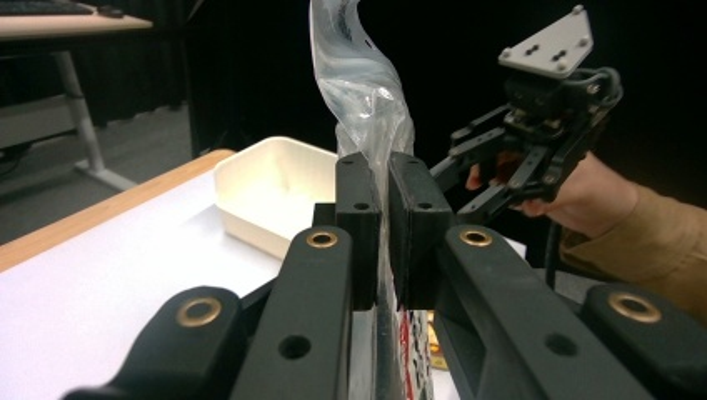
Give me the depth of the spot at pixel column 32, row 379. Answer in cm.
Approx. 29.7 cm.
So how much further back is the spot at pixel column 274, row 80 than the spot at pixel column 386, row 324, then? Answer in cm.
Approx. 124.9 cm.
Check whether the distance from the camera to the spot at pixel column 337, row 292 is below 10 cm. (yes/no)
Yes.
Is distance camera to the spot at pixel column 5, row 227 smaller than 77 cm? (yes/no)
No.
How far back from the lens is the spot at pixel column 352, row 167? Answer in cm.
Approx. 10.7 cm.
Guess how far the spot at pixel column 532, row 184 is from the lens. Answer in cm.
Approx. 25.9 cm.
